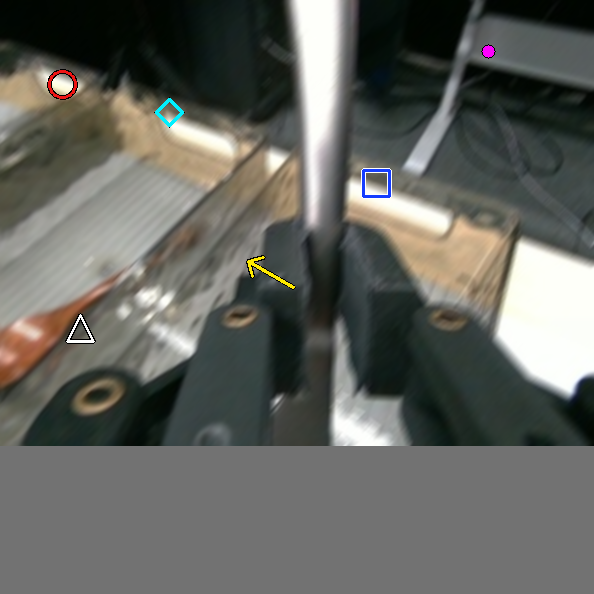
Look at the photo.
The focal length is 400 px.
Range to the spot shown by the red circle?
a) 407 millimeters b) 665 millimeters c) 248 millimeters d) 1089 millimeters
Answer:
a
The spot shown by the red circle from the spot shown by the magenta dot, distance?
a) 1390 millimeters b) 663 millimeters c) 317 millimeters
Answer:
a
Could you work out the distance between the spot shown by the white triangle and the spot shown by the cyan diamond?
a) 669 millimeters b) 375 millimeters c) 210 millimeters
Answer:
c
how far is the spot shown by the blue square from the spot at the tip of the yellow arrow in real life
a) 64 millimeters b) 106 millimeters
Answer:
b
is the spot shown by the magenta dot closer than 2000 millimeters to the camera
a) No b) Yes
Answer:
b
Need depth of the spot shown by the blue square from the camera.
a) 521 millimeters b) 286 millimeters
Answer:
b
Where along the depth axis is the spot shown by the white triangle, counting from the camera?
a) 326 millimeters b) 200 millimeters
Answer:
b
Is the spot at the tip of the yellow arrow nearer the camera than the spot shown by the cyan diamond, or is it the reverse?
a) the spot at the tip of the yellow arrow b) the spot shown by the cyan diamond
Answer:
a
